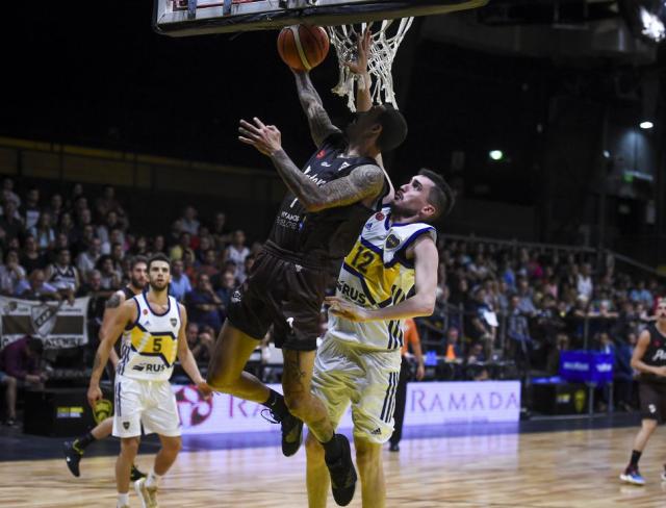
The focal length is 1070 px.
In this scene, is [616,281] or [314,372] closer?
[314,372]

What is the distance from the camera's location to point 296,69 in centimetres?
577

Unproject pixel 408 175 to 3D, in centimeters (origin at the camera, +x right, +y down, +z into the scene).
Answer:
(160, -166, 2258)

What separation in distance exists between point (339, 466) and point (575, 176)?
20.9 metres

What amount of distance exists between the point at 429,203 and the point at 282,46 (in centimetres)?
117

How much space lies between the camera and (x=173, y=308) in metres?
8.34

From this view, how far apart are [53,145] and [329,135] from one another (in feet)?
42.2

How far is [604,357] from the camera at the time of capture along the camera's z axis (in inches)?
712

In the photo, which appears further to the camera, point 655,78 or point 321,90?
point 655,78

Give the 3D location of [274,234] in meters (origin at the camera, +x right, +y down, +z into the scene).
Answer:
(-0.30, -0.10, 5.53)

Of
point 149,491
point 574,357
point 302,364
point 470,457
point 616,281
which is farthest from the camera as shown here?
point 616,281

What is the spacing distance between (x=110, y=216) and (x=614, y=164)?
15024 millimetres

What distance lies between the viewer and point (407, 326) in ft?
40.1

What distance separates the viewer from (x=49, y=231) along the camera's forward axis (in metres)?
14.4

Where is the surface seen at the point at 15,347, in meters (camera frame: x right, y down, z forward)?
(-3.77, 1.10, 12.65)

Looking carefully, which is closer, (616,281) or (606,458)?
(606,458)

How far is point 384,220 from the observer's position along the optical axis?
5.98 m

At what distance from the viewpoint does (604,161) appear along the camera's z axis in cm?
2580

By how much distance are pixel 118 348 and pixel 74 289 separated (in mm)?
2570

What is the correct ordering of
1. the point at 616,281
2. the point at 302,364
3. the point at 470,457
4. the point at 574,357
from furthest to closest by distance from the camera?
the point at 616,281
the point at 574,357
the point at 470,457
the point at 302,364

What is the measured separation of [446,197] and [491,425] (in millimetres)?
10920

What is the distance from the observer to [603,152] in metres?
25.7

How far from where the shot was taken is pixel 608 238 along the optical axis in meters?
27.0
